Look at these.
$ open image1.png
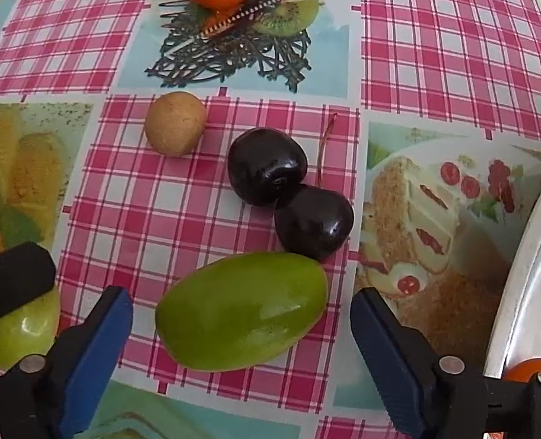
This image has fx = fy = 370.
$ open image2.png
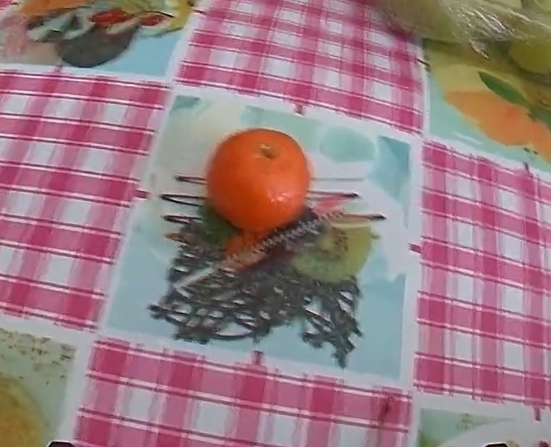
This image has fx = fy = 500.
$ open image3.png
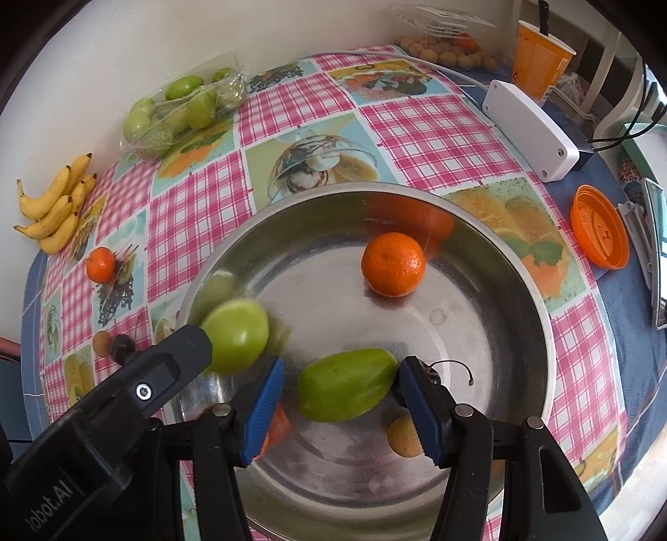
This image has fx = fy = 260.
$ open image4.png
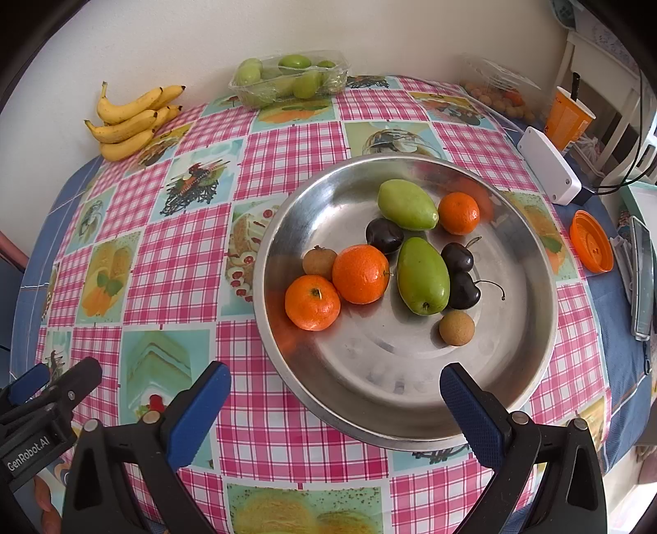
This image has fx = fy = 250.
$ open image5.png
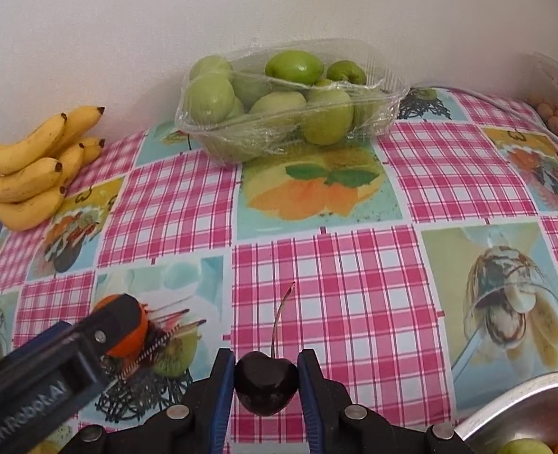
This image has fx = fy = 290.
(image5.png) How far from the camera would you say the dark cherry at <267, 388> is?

about 100 mm

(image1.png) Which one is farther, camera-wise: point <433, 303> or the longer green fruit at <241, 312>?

point <433, 303>

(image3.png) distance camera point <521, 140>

about 169 mm

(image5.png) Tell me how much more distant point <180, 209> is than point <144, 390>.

about 80 mm

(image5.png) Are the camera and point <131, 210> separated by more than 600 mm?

no

